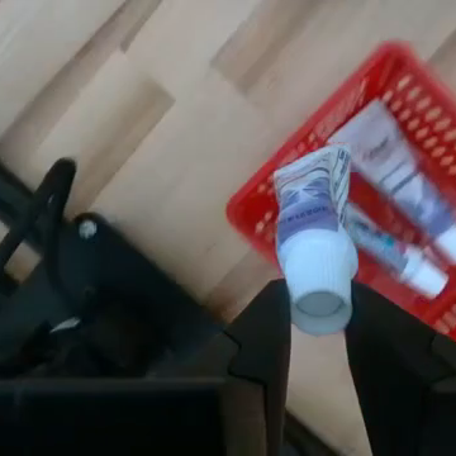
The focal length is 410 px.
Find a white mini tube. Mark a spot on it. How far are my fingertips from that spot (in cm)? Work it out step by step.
Where the fingertips would meet: pixel (318, 303), depth ≈ 11.0 cm
White mini tube: pixel (313, 228), depth ≈ 11.1 cm
Forward = object depth - fingertip depth = 11.1 - 11.0 = 0.1 cm
Right of the fingertips ≈ -0.1 cm
Down from the fingertips ≈ -2.0 cm
Distance = √(forward² + right² + down²) = √(0.1² + (-0.1)² + (-2.0)²) = 2.0 cm
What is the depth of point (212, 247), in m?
0.254
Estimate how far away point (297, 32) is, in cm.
23.3
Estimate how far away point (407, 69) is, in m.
0.186
